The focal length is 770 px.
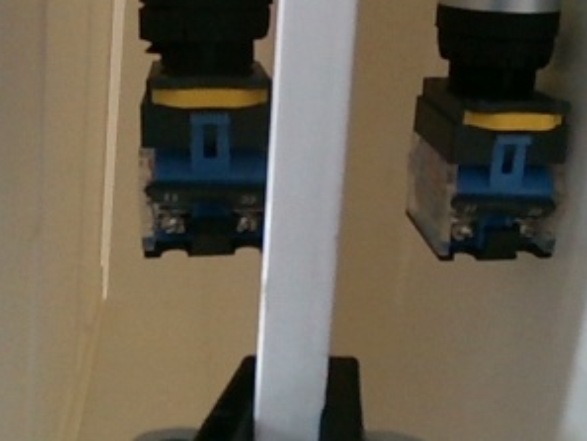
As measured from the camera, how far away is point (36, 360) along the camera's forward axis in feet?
0.785

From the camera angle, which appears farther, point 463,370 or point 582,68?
point 463,370

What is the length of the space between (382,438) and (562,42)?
0.103m

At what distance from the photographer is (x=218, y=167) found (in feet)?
0.557

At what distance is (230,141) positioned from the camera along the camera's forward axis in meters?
0.169

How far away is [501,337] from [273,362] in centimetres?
9.6

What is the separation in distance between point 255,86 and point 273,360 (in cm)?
6.4

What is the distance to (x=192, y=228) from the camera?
174mm

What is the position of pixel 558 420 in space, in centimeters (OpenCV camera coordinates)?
(5.8, 4.3, 16.8)

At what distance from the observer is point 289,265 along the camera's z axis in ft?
0.412

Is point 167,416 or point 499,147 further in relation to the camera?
point 167,416

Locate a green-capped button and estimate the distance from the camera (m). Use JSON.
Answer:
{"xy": [495, 89], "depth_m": 0.177}

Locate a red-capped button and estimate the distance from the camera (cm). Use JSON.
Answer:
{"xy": [198, 52], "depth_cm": 16.7}

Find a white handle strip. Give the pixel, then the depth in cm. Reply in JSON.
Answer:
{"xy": [307, 151], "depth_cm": 11.9}

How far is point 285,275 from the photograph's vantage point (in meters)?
0.126

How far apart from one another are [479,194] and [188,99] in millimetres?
71

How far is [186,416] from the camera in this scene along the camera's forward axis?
1.154 ft

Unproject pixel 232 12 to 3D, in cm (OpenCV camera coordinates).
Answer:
(-1.3, -4.5, 16.4)

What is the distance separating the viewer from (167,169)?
0.558ft

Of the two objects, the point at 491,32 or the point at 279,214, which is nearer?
the point at 279,214
